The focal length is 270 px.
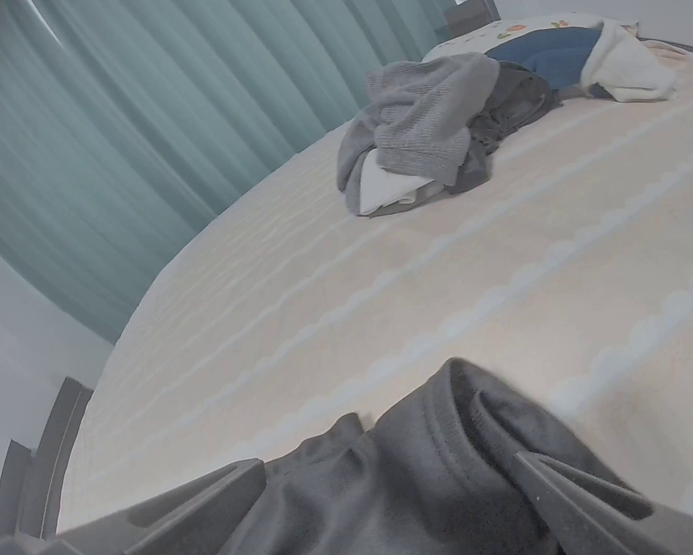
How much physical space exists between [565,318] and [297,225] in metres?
0.401

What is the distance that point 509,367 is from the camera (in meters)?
0.123

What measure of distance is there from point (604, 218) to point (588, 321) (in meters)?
0.093

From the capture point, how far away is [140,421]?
0.352m

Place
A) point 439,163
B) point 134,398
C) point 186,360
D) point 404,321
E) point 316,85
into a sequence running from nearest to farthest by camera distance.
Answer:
point 404,321
point 439,163
point 186,360
point 134,398
point 316,85

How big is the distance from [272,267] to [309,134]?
122.9cm

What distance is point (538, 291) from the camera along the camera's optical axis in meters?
0.142

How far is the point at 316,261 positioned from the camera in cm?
32.4

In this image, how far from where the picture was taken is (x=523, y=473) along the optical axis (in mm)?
64

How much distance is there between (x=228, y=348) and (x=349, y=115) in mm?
1385

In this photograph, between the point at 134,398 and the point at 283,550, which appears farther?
the point at 134,398

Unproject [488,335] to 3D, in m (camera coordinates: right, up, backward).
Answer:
(0.083, -0.032, -0.143)

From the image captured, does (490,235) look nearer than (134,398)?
Yes

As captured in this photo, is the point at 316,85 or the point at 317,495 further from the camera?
the point at 316,85

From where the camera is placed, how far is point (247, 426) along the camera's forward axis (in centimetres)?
20.6

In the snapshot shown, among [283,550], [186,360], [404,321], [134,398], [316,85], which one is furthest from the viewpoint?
[316,85]

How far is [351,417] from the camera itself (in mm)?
144

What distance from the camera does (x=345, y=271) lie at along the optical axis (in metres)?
0.272

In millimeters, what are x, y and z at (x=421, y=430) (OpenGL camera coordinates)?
(33, -68, -106)

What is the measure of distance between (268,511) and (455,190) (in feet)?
0.996

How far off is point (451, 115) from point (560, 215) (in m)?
0.142

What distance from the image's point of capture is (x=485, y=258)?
0.604ft

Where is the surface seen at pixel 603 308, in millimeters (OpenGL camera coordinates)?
(140, -11, -110)
